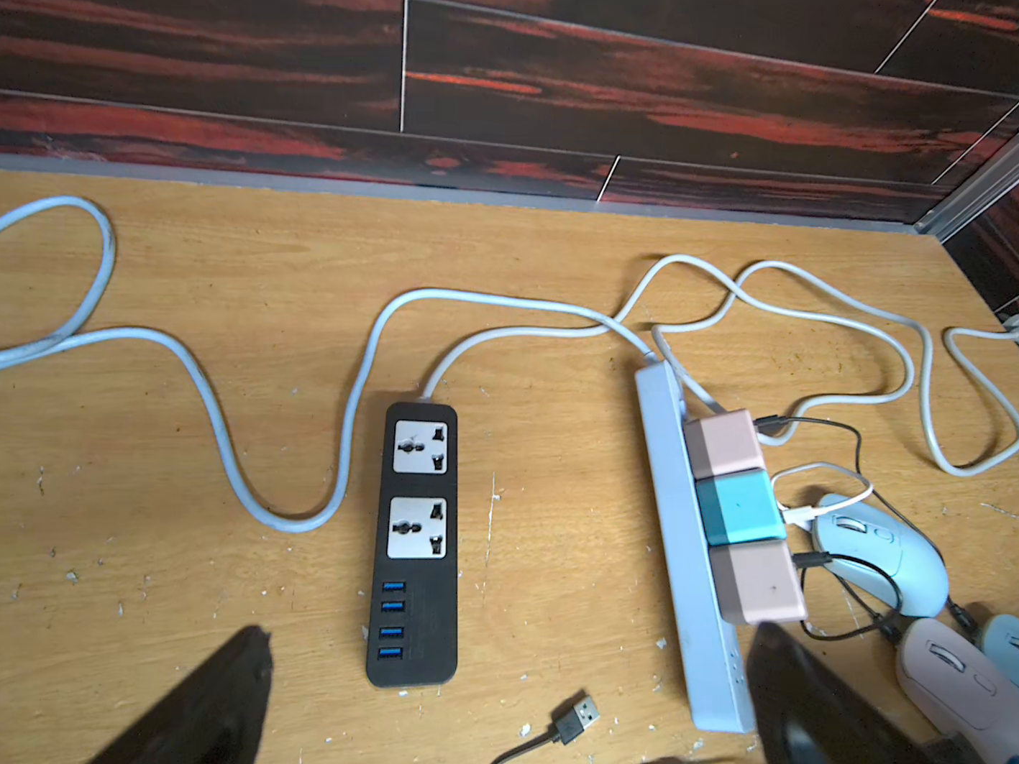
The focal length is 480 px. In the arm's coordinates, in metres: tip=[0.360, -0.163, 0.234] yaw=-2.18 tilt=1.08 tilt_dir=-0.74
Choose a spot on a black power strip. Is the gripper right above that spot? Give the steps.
Black power strip: at (412, 629)
Going straight down, the gripper lands at: (411, 692)
Gap right in the image ≈ -0.003 m
Gap up in the image ≈ 0.027 m
Image right, in the arm's axes = (cos(yaw), sin(yaw)) = (cos(-2.18), sin(-2.18)) = (-0.572, -0.820)
Image up, in the arm's axes = (-sin(yaw), cos(yaw)) = (0.820, -0.572)
Move = gap right × image right + gap up × image up = -0.003 × (-0.572, -0.820) + 0.027 × (0.820, -0.572) = (0.024, -0.013) m
Goal = tip + move = (0.360, -0.163) + (0.024, -0.013) = (0.384, -0.176) m
Distance to move = √(0.024² + (-0.013)²) = 0.027 m
Lined up (within 0.02 m)? 0.027 ≥ 0.02, so no
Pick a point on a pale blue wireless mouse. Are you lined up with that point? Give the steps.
Pale blue wireless mouse: at (863, 533)
Going straight down, the gripper lands at: (411, 692)
Gap right in the image ≈ 0.318 m
Gap up in the image ≈ 0.095 m
Image right, in the arm's axes = (cos(yaw), sin(yaw)) = (cos(-2.18), sin(-2.18)) = (-0.572, -0.820)
Image up, in the arm's axes = (-sin(yaw), cos(yaw)) = (0.820, -0.572)
Move = gap right × image right + gap up × image up = 0.318 × (-0.572, -0.820) + 0.095 × (0.820, -0.572) = (-0.104, -0.315) m
Goal = tip + move = (0.360, -0.163) + (-0.104, -0.315) = (0.256, -0.478) m
Distance to move = √((-0.104)² + (-0.315)²) = 0.332 m
Lined up (within 0.02 m)? 0.332 ≥ 0.02, so no
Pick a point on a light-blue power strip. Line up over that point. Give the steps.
Light-blue power strip: at (714, 674)
Going straight down, the gripper lands at: (411, 692)
Gap right in the image ≈ 0.166 m
Gap up in the image ≈ 0.009 m
Image right, in the arm's axes = (cos(yaw), sin(yaw)) = (cos(-2.18), sin(-2.18)) = (-0.572, -0.820)
Image up, in the arm's axes = (-sin(yaw), cos(yaw)) = (0.820, -0.572)
Move = gap right × image right + gap up × image up = 0.166 × (-0.572, -0.820) + 0.009 × (0.820, -0.572) = (-0.088, -0.141) m
Goal = tip + move = (0.360, -0.163) + (-0.088, -0.141) = (0.272, -0.304) m
Distance to move = √((-0.088)² + (-0.141)²) = 0.166 m
Lined up to begin with (within 0.02 m)? 0.166 ≥ 0.02, so no
